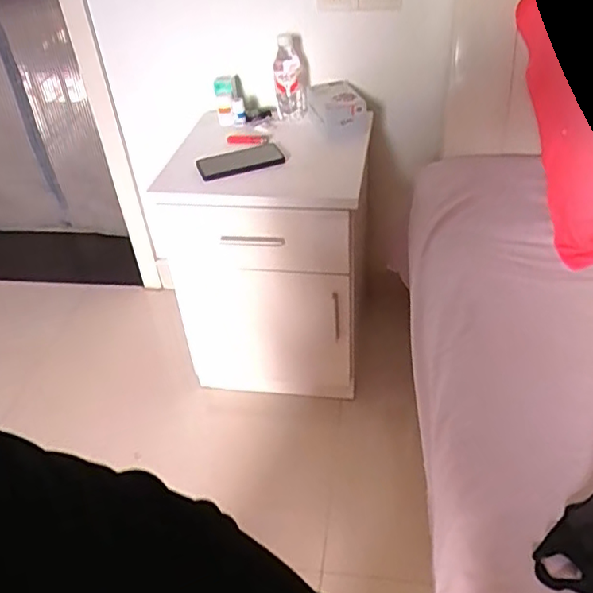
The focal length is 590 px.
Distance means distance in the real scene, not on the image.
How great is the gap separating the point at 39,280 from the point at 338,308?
41.42 inches

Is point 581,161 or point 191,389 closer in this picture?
point 581,161

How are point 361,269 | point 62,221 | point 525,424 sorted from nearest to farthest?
point 525,424, point 361,269, point 62,221

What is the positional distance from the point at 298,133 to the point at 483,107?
370 millimetres

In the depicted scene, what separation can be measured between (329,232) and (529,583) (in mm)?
656

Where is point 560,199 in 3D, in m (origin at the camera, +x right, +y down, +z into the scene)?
(0.439, -0.161, 0.975)

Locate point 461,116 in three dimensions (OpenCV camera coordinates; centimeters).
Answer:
(32.5, -35.5, 115.7)

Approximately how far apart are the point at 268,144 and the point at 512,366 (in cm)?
66.2

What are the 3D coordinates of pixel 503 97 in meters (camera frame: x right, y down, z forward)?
(0.394, -0.379, 1.118)

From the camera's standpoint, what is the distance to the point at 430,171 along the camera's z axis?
114.9 centimetres

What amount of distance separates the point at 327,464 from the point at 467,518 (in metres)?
0.706

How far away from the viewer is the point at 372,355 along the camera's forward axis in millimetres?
1694

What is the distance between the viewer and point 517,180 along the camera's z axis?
105.8 centimetres

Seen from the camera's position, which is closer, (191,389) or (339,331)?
(339,331)

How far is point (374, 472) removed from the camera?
4.480 feet

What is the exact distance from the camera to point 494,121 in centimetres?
113.9

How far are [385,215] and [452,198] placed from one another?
447 mm

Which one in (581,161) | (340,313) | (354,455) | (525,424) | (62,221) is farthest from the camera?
(62,221)

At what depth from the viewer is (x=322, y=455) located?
4.335 ft

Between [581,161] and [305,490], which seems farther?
[305,490]

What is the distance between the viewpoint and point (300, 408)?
1384 millimetres

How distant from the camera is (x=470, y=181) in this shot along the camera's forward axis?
3.567ft

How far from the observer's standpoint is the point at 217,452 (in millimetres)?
1416
